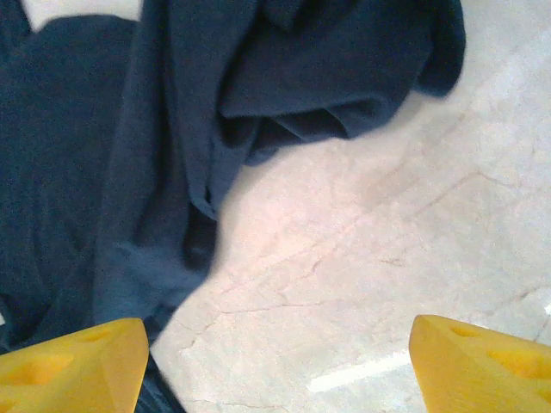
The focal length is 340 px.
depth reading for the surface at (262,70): 6.4 inches
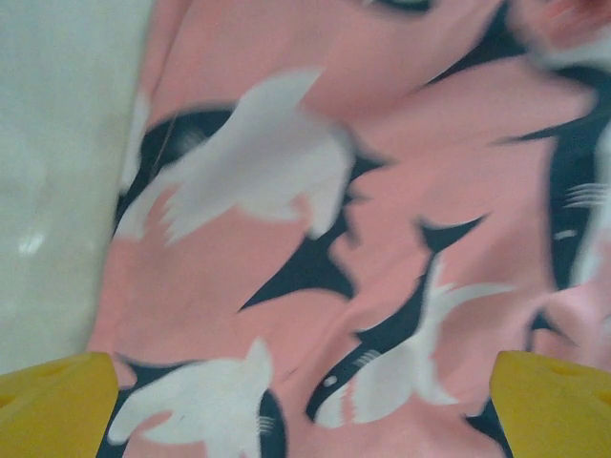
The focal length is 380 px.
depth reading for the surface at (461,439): 9.3 inches
